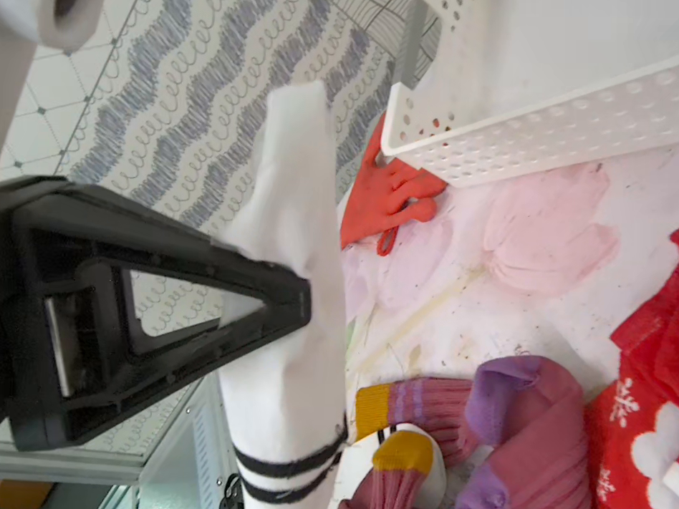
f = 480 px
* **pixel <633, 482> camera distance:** 8.9 inches
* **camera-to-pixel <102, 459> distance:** 29.6 inches
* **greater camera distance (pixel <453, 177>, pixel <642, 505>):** pixel <453, 177>
